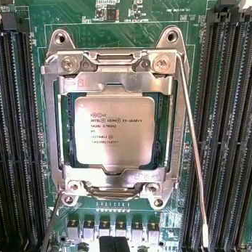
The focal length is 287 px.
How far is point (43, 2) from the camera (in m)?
0.142
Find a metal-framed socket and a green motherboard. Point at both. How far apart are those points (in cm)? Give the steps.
Metal-framed socket: at (108, 63), depth ≈ 14.5 cm
Green motherboard: at (97, 30), depth ≈ 14.5 cm
Offset across the image ≈ 1.8 cm
Depth offset = 14.5 − 14.5 = 0.0 cm
Straight-line distance = √(offset across the image² + depth offset²) = √(1.8² + 0.0²) = 1.8 cm
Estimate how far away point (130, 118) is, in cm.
15.2
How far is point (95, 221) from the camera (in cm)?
19.0
